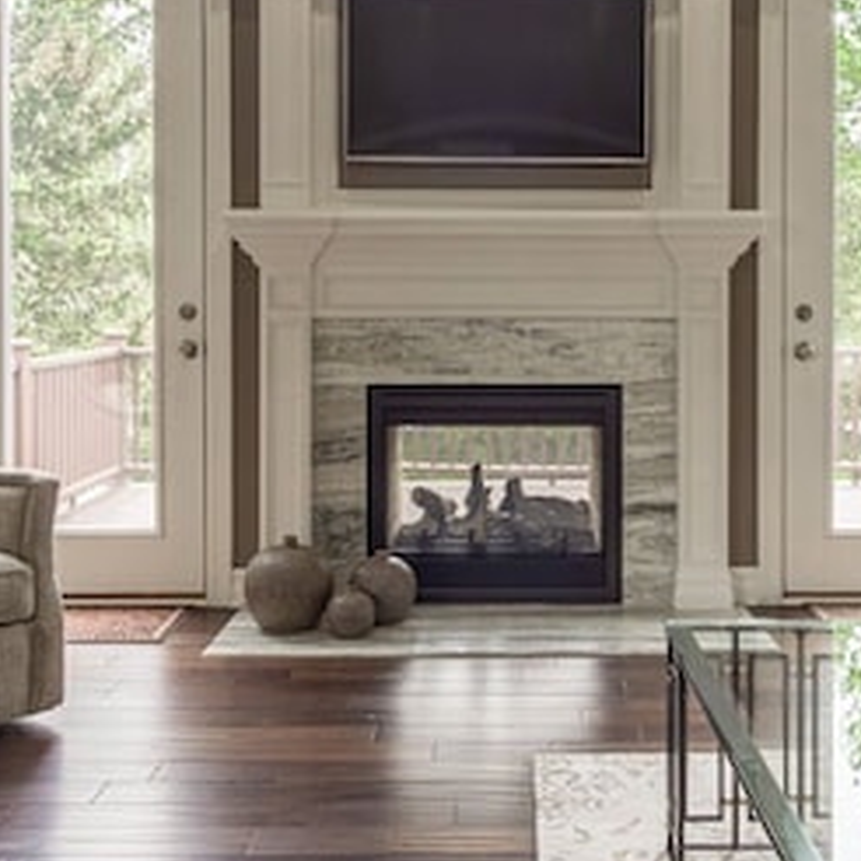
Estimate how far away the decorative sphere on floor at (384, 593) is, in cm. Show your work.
Edge pixels: (369, 554), (407, 619)
Real size ≈ 24.5 cm
Apparent size = √((407 − 369)² + (619 − 554)²) = 75 px
Focal length ≈ 1320 px
Depth = focal length × real size ÷ apparent size = 1320 × 24.5 ÷ 75 = 431.2 cm
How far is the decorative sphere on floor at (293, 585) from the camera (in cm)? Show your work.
Edge pixels: (287, 535), (287, 635)
Real size ≈ 32.4 cm
Apparent size = 635 − 535 = 100 px
Depth = focal length × real size ÷ apparent size = 1320 × 32.4 ÷ 100 = 427.7 cm
